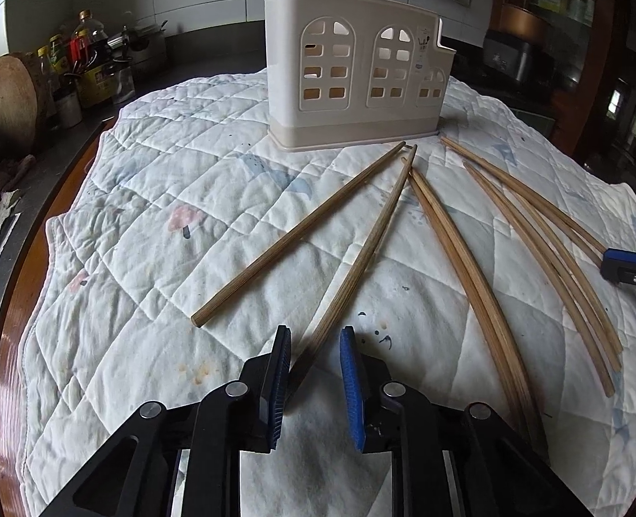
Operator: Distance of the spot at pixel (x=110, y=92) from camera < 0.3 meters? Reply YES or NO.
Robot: NO.
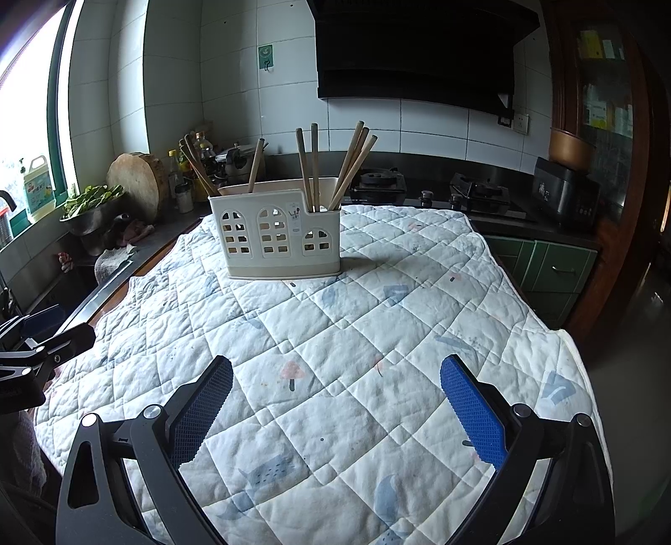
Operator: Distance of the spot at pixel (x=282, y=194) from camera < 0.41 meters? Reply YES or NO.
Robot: YES.
